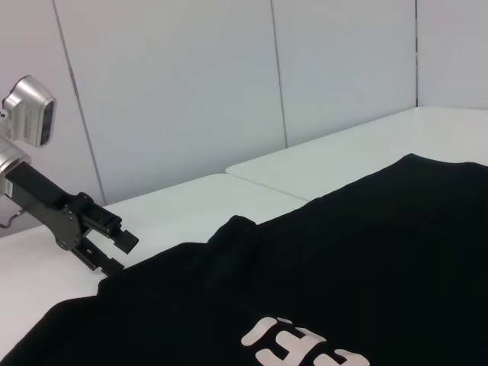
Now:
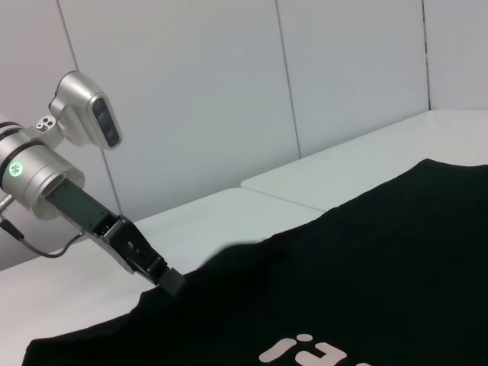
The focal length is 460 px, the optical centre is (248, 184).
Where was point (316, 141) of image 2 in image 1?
[303, 132]
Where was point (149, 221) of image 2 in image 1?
[128, 203]
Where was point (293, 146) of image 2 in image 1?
[280, 135]
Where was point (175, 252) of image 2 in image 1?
[156, 234]
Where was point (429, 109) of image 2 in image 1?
[416, 105]
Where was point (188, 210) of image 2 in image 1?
[171, 194]
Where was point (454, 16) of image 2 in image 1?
[445, 14]
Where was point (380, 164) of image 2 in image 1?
[365, 157]
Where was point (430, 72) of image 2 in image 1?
[419, 69]
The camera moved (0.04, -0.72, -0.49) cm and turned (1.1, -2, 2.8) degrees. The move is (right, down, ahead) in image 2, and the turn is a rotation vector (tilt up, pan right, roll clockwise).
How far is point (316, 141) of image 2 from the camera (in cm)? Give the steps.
Match in image 1: (303, 132)
Lens distortion: small
Without the rotation = (303, 132) rotated by (-1.1, 2, -2.8) degrees = (317, 138)
Disparity in y = 138 - 141 = -3 px, too small to triangulate
Depth by eye ~ 101.8 cm
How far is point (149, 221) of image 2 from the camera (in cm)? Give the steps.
Match in image 1: (128, 203)
Lens distortion: small
Without the rotation = (128, 203) rotated by (-1.1, 2, -2.8) degrees = (146, 217)
Disparity in y = 217 - 221 = -4 px, too small to triangulate
Depth by eye ~ 77.4 cm
